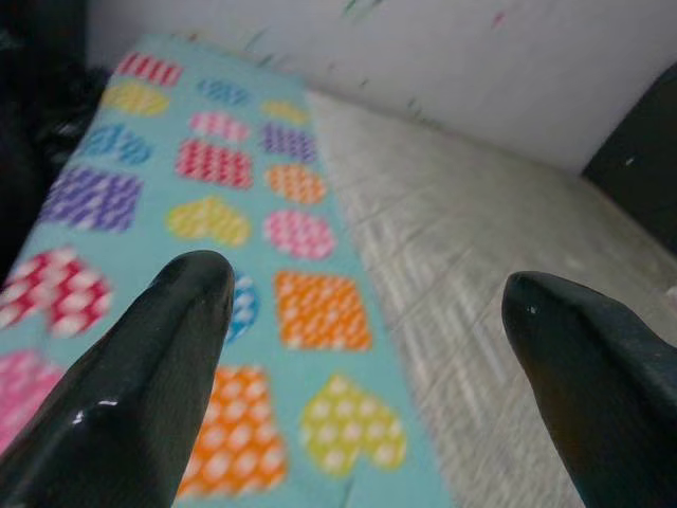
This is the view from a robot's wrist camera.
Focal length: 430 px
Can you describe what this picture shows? Two dark gripper fingers are open in front of a blurry view of a light blue surface printed with colourful patterned hearts, squares and ovals, beside a pale floor and a whitish wall with some marks on it.
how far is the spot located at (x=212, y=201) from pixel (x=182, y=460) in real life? Approximately 65.9 cm.
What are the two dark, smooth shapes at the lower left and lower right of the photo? They look like the two fingers of the gripper.
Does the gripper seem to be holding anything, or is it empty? It looks empty.
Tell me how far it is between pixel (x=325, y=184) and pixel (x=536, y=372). Approximately 82.0 cm.
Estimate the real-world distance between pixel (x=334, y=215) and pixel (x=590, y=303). Approximately 73.9 cm.
